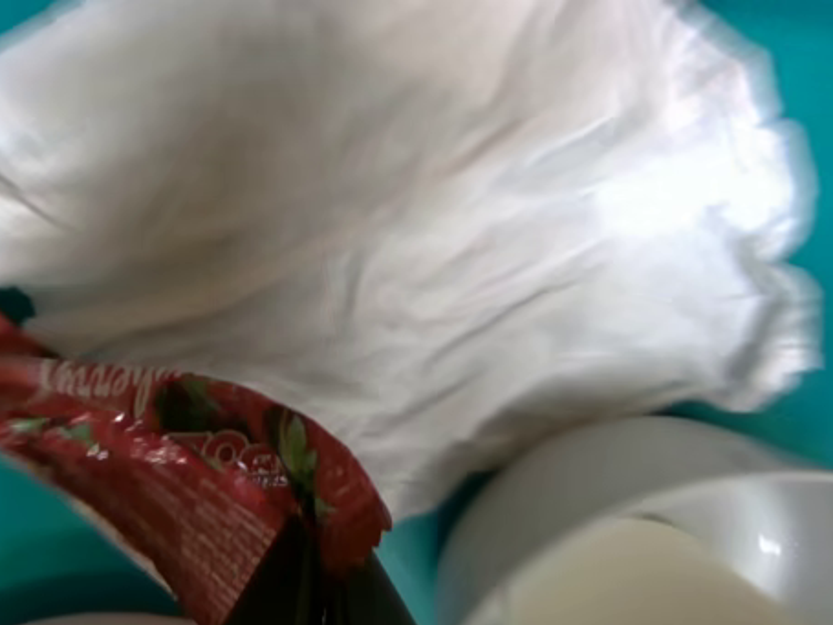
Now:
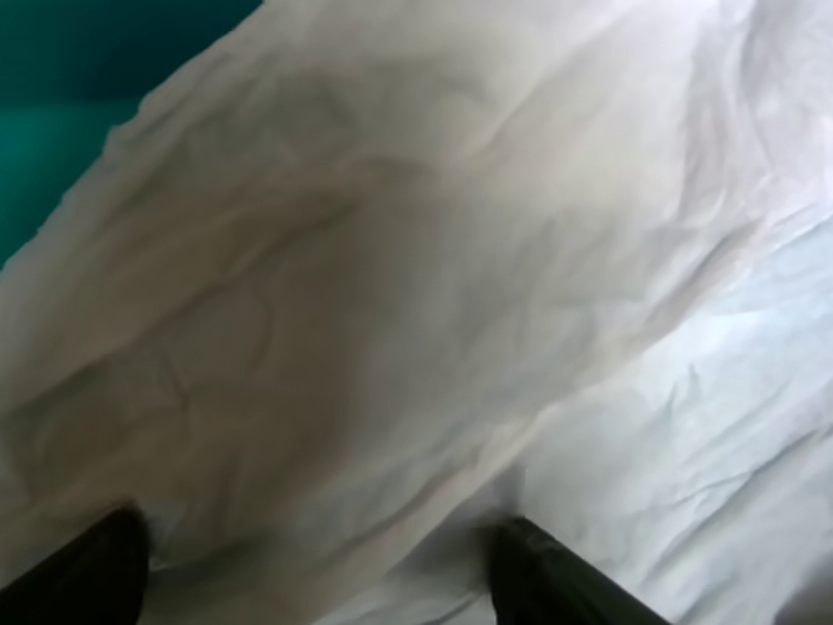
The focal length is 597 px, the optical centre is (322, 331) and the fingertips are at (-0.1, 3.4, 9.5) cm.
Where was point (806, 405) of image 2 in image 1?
[554, 269]
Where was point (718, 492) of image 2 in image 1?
[486, 314]
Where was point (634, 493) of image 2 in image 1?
[435, 304]
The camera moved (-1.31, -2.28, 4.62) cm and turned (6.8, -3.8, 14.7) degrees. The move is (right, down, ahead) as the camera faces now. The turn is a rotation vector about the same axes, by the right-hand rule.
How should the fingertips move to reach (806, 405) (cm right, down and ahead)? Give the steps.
In image 1: (554, 269)
Lens distortion: small
Corrected for the turn = (554, 269) rotated by (-6.8, 3.8, -14.7) degrees = (583, 276)
Disparity in x = 583 - 806 = -223 px
Pixels from centre = 583 - 322 = 261 px
Depth = (focal length · move right - pixels from centre · move ahead) / disparity = (597 · (-1.31) - 261 · 4.62) / (-223) = (-782.07 - 1205.82) / (-223) = -1987.89 / (-223) = 8.9 cm
Right of the camera = (x - centre x) · depth / focal length = (806 - 322) · 8.9 / 597 = 7.2 cm
Down from the camera = (y - centre y) · depth / focal length = (405 - 331) · 8.9 / 597 = 1.1 cm
From the fingertips = (right, down, depth) - fingertips = (7.2, 1.1, 8.9) - (-0.1, 3.4, 9.5) = (7.3, -2.3, -0.6) cm
If I closed now, would that point be between the fingertips? no
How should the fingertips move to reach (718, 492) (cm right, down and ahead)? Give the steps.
In image 1: (486, 314)
Lens distortion: small
Corrected for the turn = (486, 314) rotated by (-6.8, 3.8, -14.7) degrees = (528, 337)
Disparity in x = 528 - 718 = -190 px
Pixels from centre = 528 - 322 = 206 px
Depth = (focal length · move right - pixels from centre · move ahead) / disparity = (597 · (-1.31) - 206 · 4.62) / (-190) = (-782.07 - 951.72) / (-190) = -1733.79 / (-190) = 9.1 cm
Right of the camera = (x - centre x) · depth / focal length = (718 - 322) · 9.1 / 597 = 6.0 cm
Down from the camera = (y - centre y) · depth / focal length = (492 - 331) · 9.1 / 597 = 2.5 cm
From the fingertips = (right, down, depth) - fingertips = (6.0, 2.5, 9.1) - (-0.1, 3.4, 9.5) = (6.1, -0.9, -0.4) cm
If I closed now, would that point be between the fingertips? no
